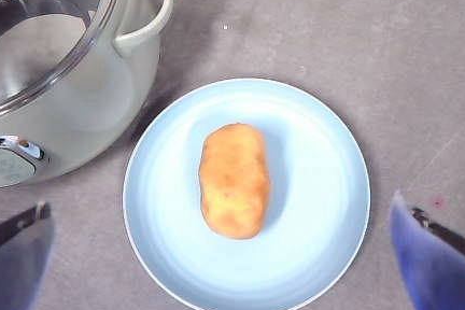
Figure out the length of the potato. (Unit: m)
0.089m.

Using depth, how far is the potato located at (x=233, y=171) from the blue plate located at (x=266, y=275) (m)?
0.090m.

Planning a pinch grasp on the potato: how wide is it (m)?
0.052m.

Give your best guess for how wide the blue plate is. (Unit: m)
0.200m.

